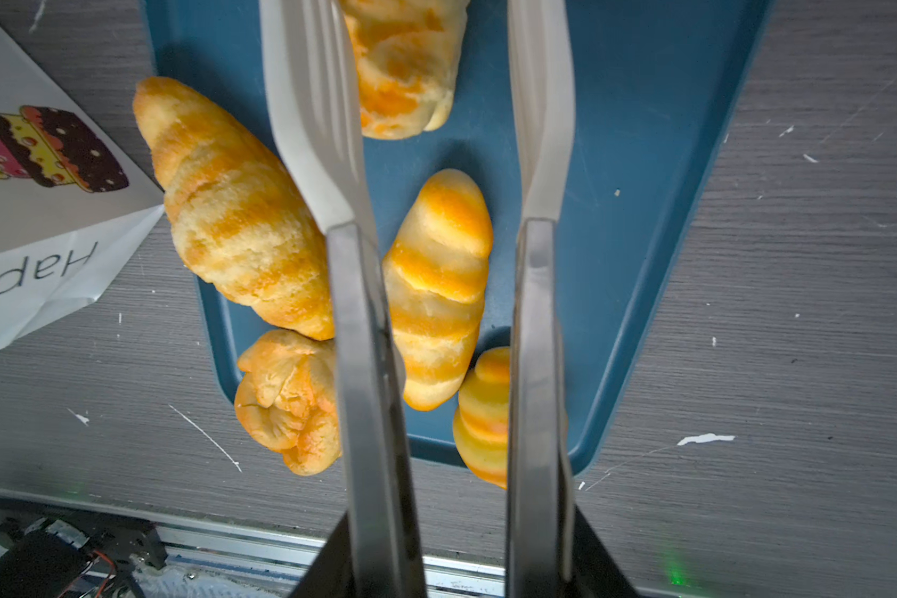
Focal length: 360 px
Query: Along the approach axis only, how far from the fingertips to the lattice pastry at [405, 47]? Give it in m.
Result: 0.085 meters
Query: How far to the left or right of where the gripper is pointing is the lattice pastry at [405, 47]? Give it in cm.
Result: Left by 1.8 centimeters
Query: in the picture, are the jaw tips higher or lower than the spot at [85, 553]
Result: Higher
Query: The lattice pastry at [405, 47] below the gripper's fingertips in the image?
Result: No
